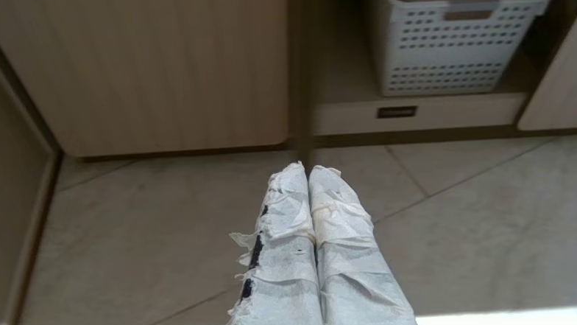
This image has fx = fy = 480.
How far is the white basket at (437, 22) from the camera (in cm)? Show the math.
Actual size ≈ 26.6 cm
Endpoints: (369, 20), (528, 26)
Size in pixels = sqrt((528 - 369)^2 + (26 - 20)^2) = 159 px
Distance = focal length * actual size / size in pixels = 480 * 26.6 / 159 = 80.3 cm
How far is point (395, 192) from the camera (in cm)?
89.2
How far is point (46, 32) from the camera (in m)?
0.664
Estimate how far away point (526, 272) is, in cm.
79.1
